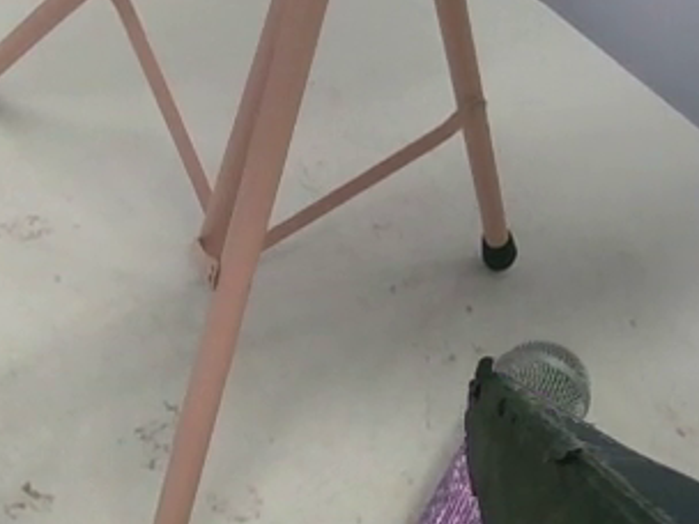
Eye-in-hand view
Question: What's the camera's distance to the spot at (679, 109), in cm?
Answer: 86.8 centimeters

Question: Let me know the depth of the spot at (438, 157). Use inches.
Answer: 26.3 inches

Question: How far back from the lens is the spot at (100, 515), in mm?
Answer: 422 millimeters

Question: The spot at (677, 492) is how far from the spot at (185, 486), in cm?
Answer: 29.3 centimeters

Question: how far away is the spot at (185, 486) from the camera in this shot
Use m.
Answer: 0.368 meters

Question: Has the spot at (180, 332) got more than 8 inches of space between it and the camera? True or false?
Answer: true

